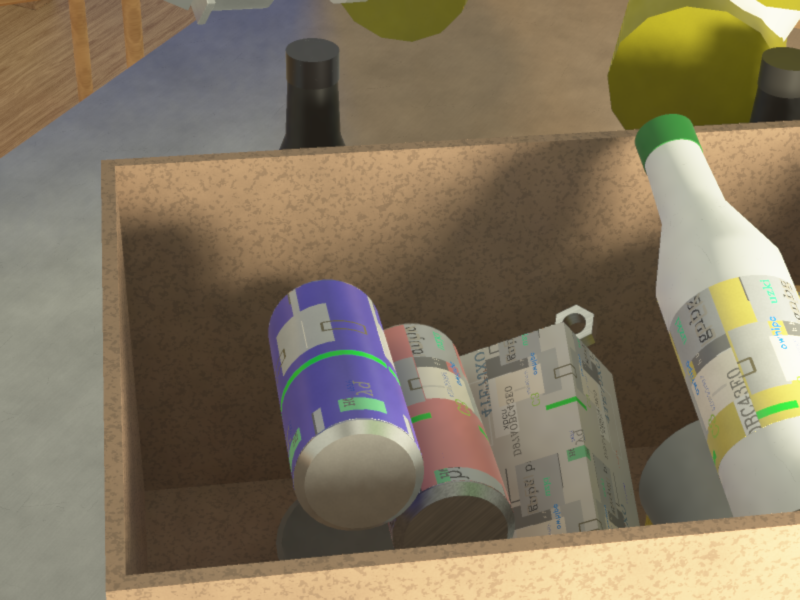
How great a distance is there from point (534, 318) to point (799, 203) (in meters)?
0.159

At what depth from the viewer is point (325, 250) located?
82.5 cm

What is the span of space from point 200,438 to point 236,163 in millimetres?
180

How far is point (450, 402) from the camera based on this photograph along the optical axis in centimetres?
69.9

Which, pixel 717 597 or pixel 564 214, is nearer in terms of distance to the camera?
pixel 717 597

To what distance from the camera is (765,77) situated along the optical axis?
869 mm

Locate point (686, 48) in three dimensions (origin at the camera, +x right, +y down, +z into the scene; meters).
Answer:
(0.171, -0.150, 0.930)

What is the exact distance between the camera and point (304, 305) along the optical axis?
705 millimetres

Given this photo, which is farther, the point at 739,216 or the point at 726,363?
the point at 739,216

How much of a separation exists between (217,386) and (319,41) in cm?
20.1

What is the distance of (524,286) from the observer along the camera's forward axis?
2.820 feet

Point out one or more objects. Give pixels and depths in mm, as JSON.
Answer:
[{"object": "bottle", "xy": [727, 323], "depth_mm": 672}]

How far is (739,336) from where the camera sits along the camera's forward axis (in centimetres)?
66.6

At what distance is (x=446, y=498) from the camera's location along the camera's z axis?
0.645 metres

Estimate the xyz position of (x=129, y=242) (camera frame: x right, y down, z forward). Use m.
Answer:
(-0.140, -0.030, 0.802)

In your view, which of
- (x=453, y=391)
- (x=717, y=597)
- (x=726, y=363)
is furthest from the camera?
(x=453, y=391)

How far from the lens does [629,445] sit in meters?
0.942

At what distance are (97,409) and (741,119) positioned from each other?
1.425 ft
